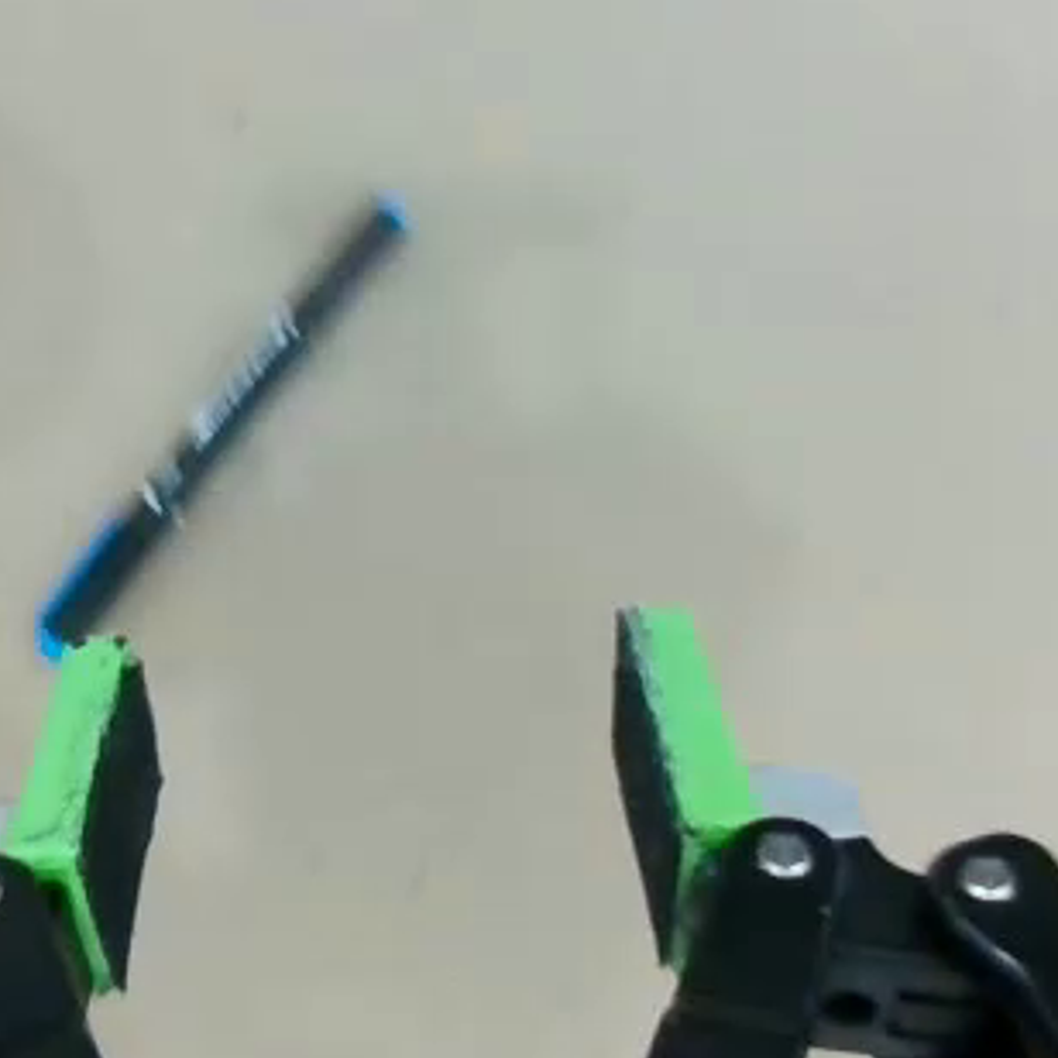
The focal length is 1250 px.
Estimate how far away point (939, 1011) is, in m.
0.088
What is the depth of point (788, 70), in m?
0.284
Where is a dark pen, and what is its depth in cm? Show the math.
Location: (221, 424)
Edge pixels: (38, 651), (399, 201)
Apparent size = √((399 − 38)² + (651 − 201)²) = 577 px
Actual size ≈ 13.3 cm
Depth = focal length × actual size / apparent size = 1250 × 13.3 / 577 = 28.8 cm
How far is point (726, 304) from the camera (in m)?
0.287
